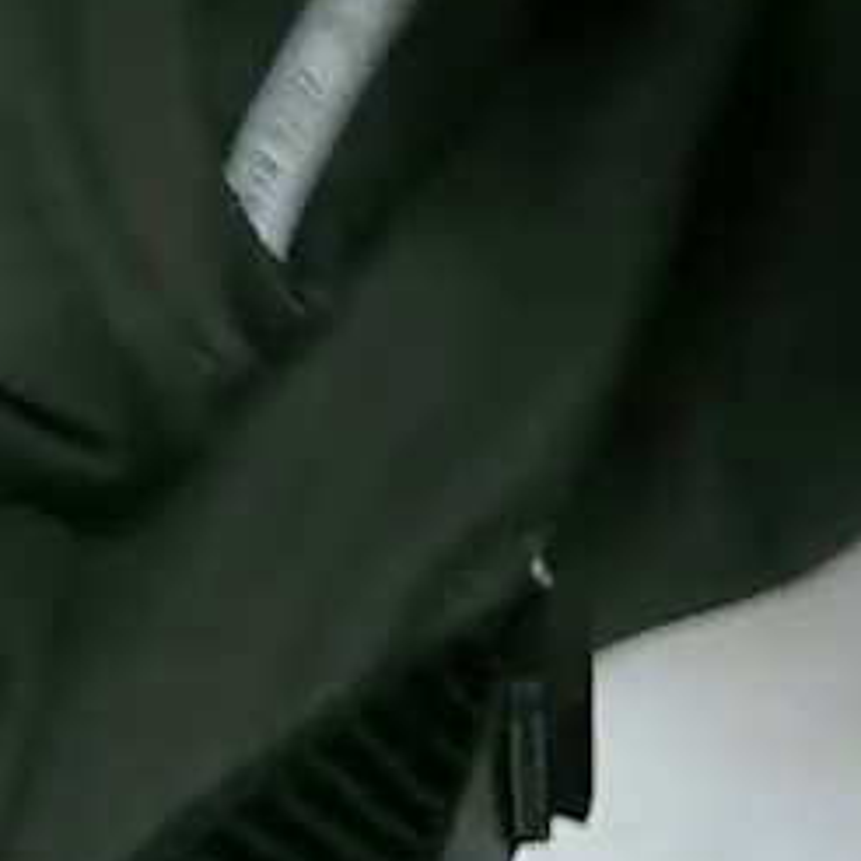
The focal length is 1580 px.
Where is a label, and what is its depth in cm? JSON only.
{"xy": [351, 54], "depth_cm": 24.0}
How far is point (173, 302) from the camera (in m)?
0.241
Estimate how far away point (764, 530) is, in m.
0.243
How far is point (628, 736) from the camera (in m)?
0.266
